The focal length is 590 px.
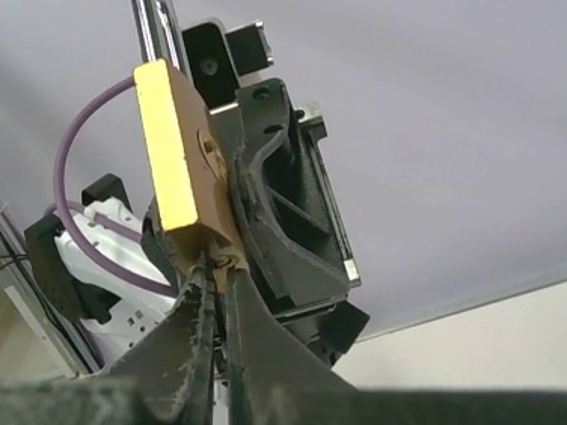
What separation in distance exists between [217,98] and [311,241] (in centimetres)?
10.8

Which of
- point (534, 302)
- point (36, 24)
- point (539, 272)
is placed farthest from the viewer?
point (539, 272)

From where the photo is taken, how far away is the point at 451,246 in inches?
35.87

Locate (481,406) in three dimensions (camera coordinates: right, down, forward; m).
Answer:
(0.011, 0.011, 0.035)

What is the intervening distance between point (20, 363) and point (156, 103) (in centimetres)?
262.3

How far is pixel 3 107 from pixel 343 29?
0.46m

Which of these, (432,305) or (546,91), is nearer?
(546,91)

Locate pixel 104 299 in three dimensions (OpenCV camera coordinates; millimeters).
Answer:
(-163, 79, 523)

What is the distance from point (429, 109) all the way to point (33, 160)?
1.797 ft

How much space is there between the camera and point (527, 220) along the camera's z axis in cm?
89.8

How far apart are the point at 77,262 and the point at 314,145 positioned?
26.9cm

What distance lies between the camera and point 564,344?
2.526 feet

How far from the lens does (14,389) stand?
33 millimetres

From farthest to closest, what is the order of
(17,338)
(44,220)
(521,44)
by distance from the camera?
(17,338)
(521,44)
(44,220)

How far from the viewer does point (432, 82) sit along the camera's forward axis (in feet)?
2.57

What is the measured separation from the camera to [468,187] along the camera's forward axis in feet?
2.83

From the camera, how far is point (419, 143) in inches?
32.47

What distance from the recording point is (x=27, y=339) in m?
2.57

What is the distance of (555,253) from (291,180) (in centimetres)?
80.7

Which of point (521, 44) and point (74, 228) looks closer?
point (74, 228)

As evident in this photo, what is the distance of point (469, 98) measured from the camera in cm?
79.8

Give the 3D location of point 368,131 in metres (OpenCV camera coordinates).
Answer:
(0.114, -0.110, 0.810)

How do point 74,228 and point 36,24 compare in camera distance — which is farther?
point 36,24
